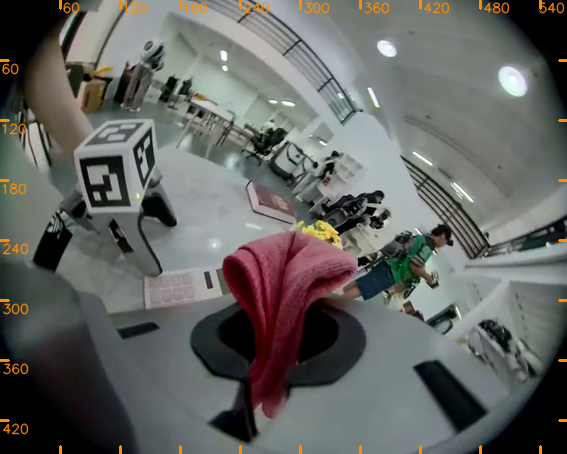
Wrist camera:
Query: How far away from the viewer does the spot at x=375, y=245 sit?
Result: Around 2.673 m.
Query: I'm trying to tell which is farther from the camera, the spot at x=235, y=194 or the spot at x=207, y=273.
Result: Looks like the spot at x=235, y=194.
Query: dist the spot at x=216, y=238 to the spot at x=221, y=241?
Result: Close to 0.014 m.
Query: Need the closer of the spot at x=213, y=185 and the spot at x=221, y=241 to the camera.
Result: Pretty sure it's the spot at x=221, y=241.
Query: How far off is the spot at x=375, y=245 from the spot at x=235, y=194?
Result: I'd say 3.241 m.
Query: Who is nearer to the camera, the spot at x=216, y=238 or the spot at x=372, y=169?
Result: It looks like the spot at x=216, y=238 is nearer.
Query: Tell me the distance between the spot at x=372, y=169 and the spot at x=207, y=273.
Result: Somewhere around 3.955 m.
